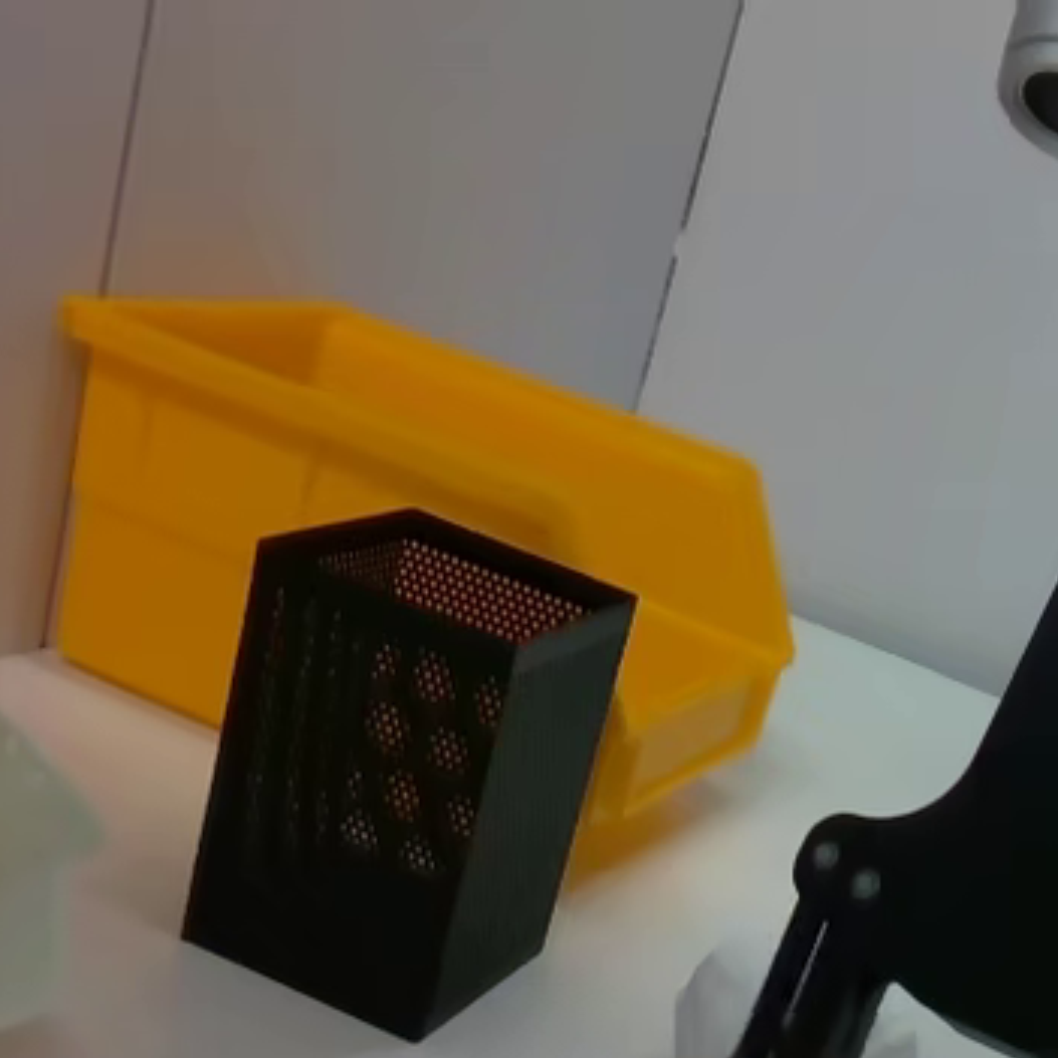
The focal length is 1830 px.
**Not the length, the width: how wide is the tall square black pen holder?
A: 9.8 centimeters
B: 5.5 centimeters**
A: 9.8 centimeters

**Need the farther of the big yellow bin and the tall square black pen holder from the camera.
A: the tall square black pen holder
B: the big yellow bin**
B: the big yellow bin

